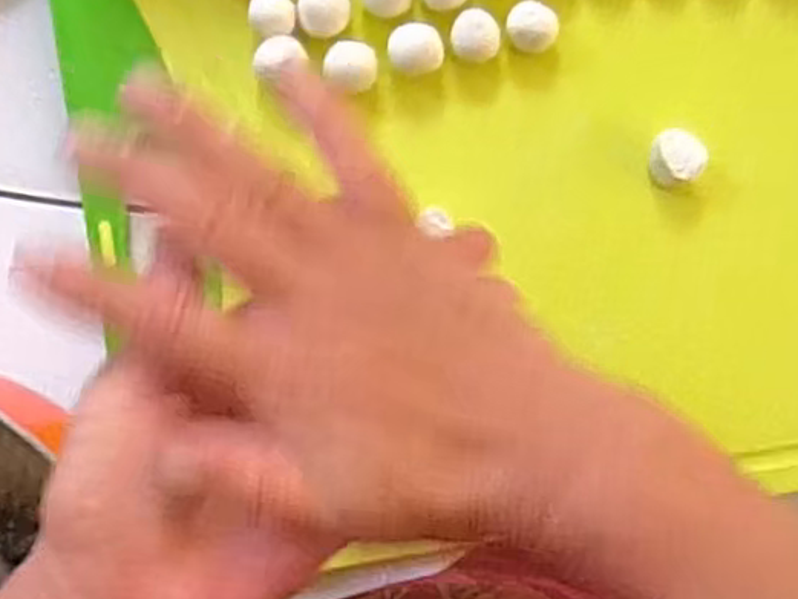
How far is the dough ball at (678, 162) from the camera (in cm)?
42.5
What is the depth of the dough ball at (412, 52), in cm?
41.6
